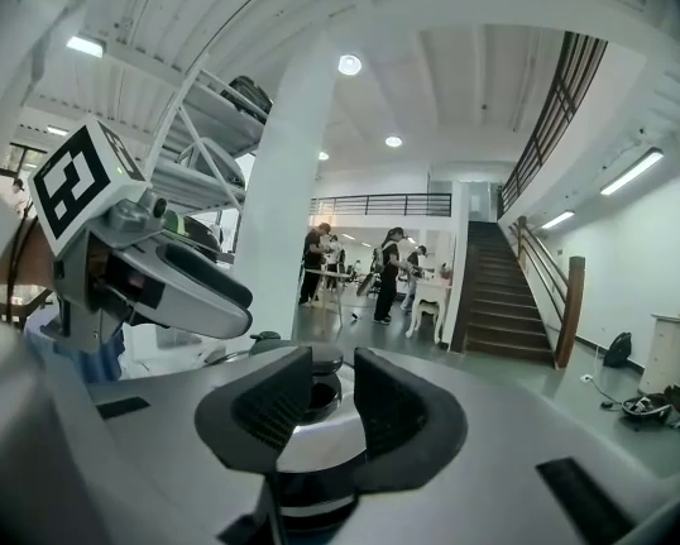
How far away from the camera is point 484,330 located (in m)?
2.147

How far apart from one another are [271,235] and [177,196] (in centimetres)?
96.8

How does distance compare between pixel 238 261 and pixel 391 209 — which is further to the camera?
pixel 391 209

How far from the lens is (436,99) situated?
409.2cm

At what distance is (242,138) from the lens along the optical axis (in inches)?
39.74

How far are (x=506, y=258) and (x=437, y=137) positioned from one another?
16.791 feet

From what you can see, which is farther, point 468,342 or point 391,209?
point 391,209

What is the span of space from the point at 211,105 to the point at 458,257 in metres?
2.597

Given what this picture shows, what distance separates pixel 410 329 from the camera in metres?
2.476

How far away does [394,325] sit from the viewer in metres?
3.003

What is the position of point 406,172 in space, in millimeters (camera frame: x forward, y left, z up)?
(6313, -2485, 3652)

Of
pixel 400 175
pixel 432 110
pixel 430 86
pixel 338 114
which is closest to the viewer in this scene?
pixel 430 86

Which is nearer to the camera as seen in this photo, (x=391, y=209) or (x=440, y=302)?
(x=440, y=302)

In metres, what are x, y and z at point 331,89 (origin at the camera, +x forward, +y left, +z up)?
(0.890, 0.045, 1.141)

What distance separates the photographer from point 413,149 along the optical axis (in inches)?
237.85

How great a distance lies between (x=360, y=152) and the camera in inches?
274.40

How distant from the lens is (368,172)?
22.631 ft

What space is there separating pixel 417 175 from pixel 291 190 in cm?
687.4

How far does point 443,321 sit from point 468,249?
962 millimetres

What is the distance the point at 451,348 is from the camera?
6.678 feet

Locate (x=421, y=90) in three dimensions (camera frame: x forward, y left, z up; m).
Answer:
(3.918, -2.450, 5.236)

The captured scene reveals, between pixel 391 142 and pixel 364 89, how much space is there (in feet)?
6.142

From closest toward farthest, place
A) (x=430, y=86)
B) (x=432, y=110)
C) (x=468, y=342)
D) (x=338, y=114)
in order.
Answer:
1. (x=468, y=342)
2. (x=430, y=86)
3. (x=432, y=110)
4. (x=338, y=114)
